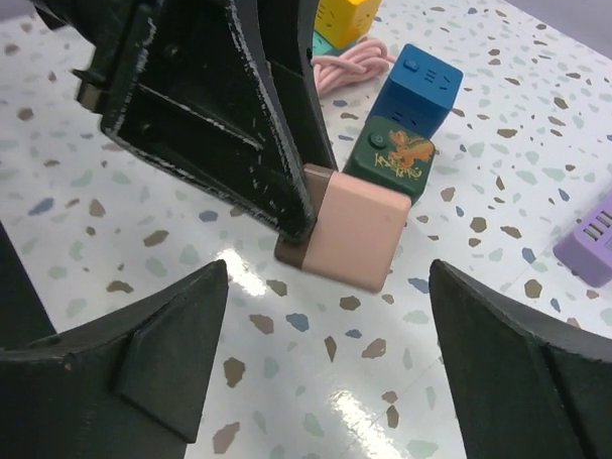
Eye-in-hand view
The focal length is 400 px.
Input: If only the gripper can be moved, which way, right or left, should it go in the camera image to line up with the blue cube seen at (417, 95)?
Output: right
Input: A stop to keep the green cube plug seen at (390, 156) from being shoved away by the gripper should go on which side of the green cube plug seen at (390, 156), left or right, in the camera's view?
Output: right
Input: Suppose the image is mirrored so that its left and right trade places. Is the blue cube seen at (417, 95) then on the right or left side?
Output: left
